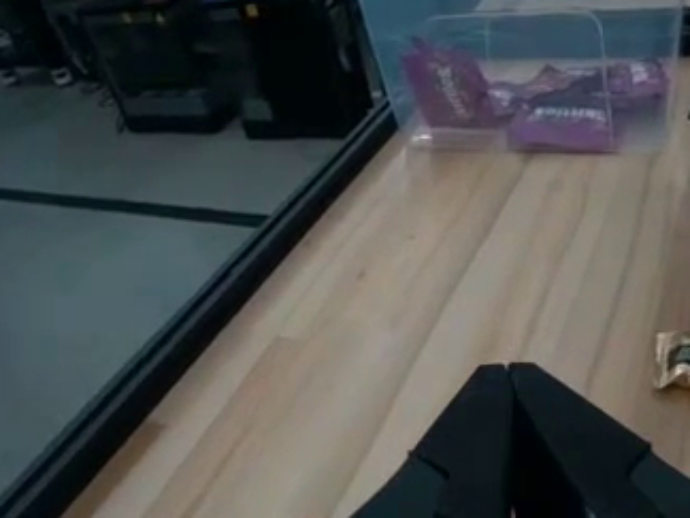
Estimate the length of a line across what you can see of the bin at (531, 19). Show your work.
Real size ~ 21.9 cm
Opposite edges: (365, 19), (680, 19)
Size in pixels = 680 - 365 = 315 px
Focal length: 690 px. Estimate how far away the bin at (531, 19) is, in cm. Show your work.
Distance from the camera = focal length * real size / size in pixels = 690 * 21.9 / 315 = 48.0 cm
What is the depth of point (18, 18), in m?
3.570
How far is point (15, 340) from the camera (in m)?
1.945
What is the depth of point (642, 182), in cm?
47.5
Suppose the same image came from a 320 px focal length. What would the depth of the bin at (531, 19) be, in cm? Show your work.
Distance from the camera = focal length * real size / size in pixels = 320 * 21.9 / 315 = 22.2 cm
